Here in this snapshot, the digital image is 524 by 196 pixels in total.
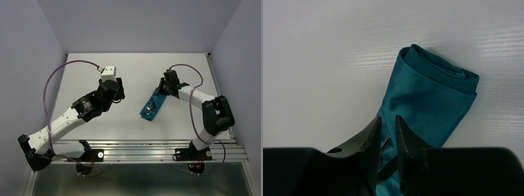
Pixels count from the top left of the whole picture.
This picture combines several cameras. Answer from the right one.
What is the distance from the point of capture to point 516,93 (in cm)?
15.6

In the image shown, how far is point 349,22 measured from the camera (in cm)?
20.6

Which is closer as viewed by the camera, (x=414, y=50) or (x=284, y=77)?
(x=414, y=50)

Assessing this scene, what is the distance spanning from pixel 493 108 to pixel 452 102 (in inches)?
1.88

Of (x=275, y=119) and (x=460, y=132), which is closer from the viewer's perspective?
(x=460, y=132)

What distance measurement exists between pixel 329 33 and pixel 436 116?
17.7 cm

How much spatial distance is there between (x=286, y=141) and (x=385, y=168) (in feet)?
0.702

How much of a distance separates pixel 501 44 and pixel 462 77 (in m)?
0.049

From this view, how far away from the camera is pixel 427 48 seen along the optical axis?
0.178 meters

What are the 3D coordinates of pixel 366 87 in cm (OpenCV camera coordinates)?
(-3.6, -1.4, 21.8)

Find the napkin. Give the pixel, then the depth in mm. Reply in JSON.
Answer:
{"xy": [426, 106], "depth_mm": 169}

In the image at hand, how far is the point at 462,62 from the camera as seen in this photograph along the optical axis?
0.552ft

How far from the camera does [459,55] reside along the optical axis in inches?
6.60

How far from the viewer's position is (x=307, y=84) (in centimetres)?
25.7

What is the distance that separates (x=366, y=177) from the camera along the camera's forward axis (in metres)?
0.066

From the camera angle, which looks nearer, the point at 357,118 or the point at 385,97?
the point at 385,97

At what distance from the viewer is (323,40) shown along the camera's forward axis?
22.7 centimetres

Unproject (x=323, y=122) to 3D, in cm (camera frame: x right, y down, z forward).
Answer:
(-11.3, 4.0, 26.3)
